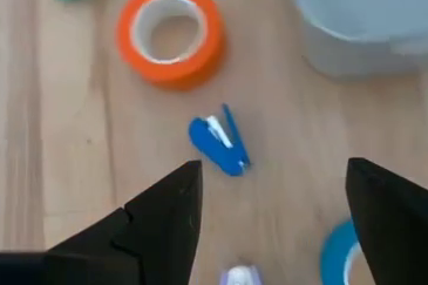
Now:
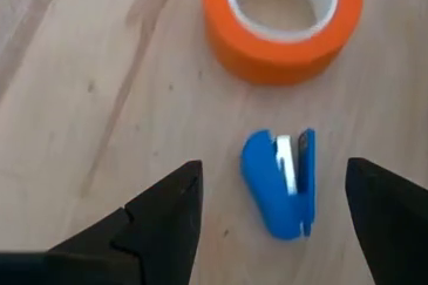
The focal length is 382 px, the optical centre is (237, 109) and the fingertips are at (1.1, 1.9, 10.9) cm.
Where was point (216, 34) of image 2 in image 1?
[142, 76]
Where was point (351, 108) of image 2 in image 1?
[247, 78]
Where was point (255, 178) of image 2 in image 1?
[203, 146]
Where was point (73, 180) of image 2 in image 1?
[105, 199]
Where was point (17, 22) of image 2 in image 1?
[27, 125]
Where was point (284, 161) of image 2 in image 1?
[216, 130]
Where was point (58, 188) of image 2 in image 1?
[98, 208]
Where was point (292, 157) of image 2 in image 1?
[221, 126]
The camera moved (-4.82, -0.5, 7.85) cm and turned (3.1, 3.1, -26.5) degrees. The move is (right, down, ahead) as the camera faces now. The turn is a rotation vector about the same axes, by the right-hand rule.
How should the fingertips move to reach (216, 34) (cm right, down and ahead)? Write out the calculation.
Match in image 1: (142, 76)
Lens distortion: small
Corrected for the turn = (142, 76) rotated by (-3.1, -3.1, 26.5) degrees = (141, 52)
Shift in x = 141 - 216 = -75 px
Pixels from centre = 141 - 237 = -96 px
Depth = (focal length × move right - pixels from centre × move ahead) / shift = (382 × (-4.82) - (-96) × 7.85) / (-75) = (-1841.24 - (-753.6)) / (-75) = -1087.64 / (-75) = 14.5 cm
Right of the camera = (x - centre x) × depth / focal length = (216 - 237) × 14.5 / 382 = -0.8 cm
Down from the camera = (y - centre y) × depth / focal length = (34 - 109) × 14.5 / 382 = -2.8 cm
From the fingertips = (right, down, depth) - fingertips = (-0.8, -2.8, 14.5) - (1.1, 1.9, 10.9) = (-1.9, -4.7, 3.6) cm
Between the fingers? no
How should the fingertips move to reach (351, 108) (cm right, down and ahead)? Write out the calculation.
Match in image 1: (247, 78)
Lens distortion: small
Corrected for the turn = (247, 78) rotated by (-3.1, -3.1, 26.5) degrees = (235, 101)
Shift in x = 235 - 351 = -116 px
Pixels from centre = 235 - 237 = -2 px
Depth = (focal length × move right - pixels from centre × move ahead) / shift = (382 × (-4.82) - (-2) × 7.85) / (-116) = (-1841.24 - (-15.7)) / (-116) = -1825.54 / (-116) = 15.7 cm
Right of the camera = (x - centre x) × depth / focal length = (351 - 237) × 15.7 / 382 = 4.7 cm
Down from the camera = (y - centre y) × depth / focal length = (108 - 109) × 15.7 / 382 = 0.0 cm
From the fingertips = (right, down, depth) - fingertips = (4.7, 0.0, 15.7) - (1.1, 1.9, 10.9) = (3.6, -1.9, 4.8) cm
Between the fingers? no
